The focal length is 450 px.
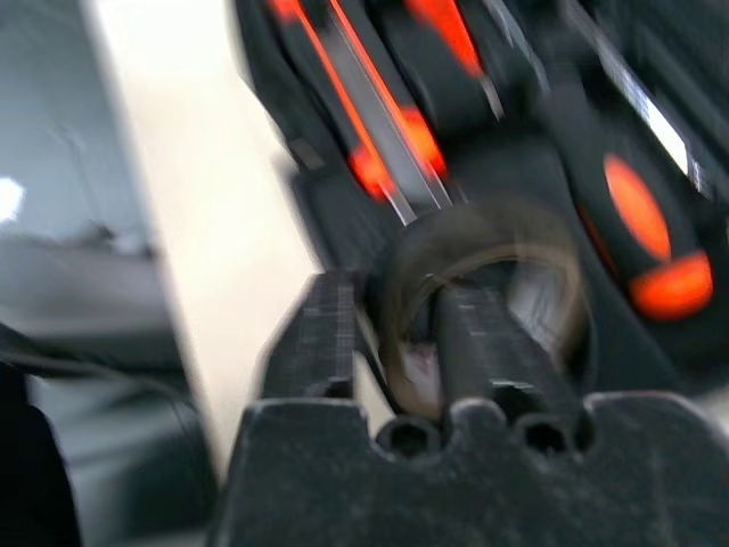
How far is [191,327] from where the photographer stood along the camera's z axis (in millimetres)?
159

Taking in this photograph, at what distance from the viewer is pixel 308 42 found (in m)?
0.181

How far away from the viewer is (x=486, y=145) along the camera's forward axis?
16.2cm

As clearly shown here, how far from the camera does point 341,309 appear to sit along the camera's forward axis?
0.281 feet

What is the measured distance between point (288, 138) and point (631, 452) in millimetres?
133

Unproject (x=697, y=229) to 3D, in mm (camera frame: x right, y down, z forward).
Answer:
(103, -12, 139)

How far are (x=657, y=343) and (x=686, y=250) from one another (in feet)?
0.097

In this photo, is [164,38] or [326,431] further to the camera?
[164,38]

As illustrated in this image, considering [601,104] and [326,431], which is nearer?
[326,431]

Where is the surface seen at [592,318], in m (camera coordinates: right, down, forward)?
(0.065, 0.014, 0.128)

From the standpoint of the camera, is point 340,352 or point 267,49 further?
point 267,49

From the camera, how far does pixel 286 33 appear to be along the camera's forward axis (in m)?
0.184

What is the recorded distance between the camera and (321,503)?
0.164 feet

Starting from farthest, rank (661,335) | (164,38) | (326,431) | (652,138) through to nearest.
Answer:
(164,38) → (652,138) → (661,335) → (326,431)

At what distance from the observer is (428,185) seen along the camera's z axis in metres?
0.151

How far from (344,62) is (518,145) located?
0.073m

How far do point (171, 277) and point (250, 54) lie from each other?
0.089 m

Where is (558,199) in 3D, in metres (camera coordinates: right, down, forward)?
(0.061, -0.021, 0.141)

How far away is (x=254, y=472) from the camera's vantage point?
0.177 feet

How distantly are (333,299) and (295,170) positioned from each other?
72mm

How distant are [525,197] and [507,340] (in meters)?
0.076

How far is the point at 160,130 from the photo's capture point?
0.194m

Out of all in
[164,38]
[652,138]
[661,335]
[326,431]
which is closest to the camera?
[326,431]
